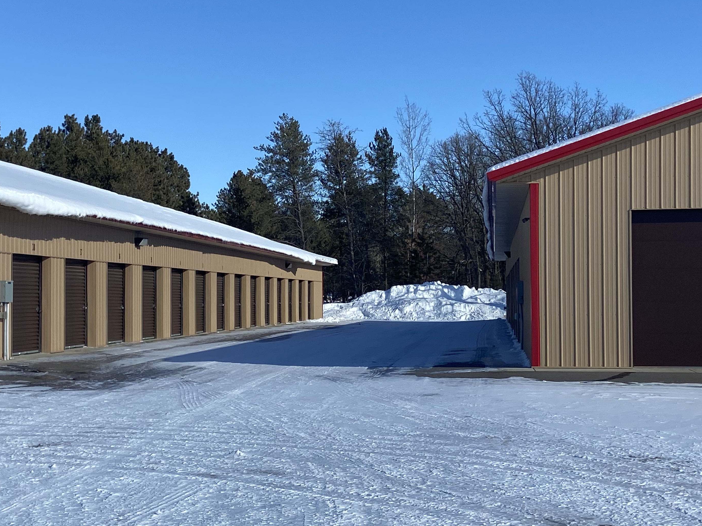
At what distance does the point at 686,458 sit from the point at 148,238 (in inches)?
800

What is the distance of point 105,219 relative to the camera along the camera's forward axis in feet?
70.5

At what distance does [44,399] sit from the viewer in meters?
11.7

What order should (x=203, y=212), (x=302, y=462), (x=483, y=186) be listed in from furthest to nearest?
(x=203, y=212) > (x=483, y=186) > (x=302, y=462)

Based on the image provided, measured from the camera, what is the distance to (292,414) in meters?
10.2

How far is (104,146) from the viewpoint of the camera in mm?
52587

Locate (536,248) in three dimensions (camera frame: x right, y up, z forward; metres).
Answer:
(3.22, 0.26, 14.98)

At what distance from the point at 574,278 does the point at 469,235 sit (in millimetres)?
49581

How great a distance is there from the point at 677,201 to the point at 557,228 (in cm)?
205

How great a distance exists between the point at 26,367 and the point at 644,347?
11454 mm

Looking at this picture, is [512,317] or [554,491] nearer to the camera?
[554,491]

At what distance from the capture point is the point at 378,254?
7067 cm

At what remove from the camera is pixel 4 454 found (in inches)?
306

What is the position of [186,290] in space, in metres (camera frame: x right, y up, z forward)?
(-5.50, -0.92, 28.83)

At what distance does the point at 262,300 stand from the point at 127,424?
94.2 feet

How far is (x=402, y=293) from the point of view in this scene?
5169 centimetres

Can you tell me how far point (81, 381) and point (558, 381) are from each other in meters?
7.67

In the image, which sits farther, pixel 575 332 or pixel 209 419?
pixel 575 332

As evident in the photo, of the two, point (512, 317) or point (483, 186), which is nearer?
point (483, 186)

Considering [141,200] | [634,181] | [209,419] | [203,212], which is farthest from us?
[203,212]

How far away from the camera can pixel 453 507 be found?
5.80 metres

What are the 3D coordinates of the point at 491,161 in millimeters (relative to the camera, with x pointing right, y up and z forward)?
(9564, 6856, 58702)

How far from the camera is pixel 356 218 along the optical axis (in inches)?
2651
